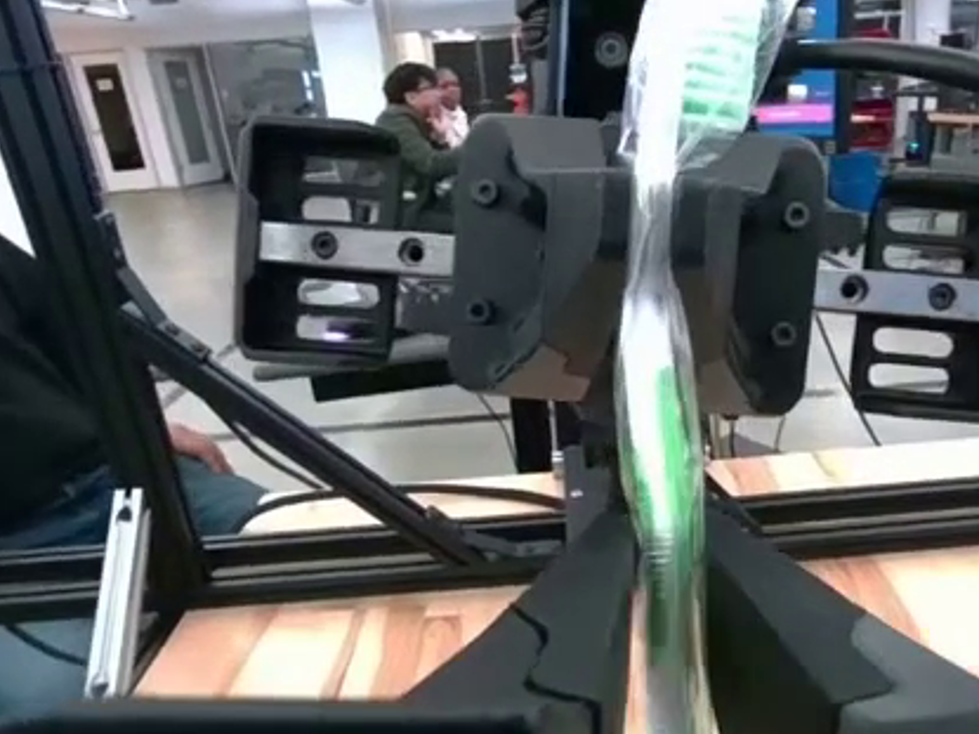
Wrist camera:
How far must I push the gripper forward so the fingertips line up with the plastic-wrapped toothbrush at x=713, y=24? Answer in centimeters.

2.4 centimeters.

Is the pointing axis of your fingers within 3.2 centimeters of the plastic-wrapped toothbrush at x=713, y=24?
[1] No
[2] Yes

[1]

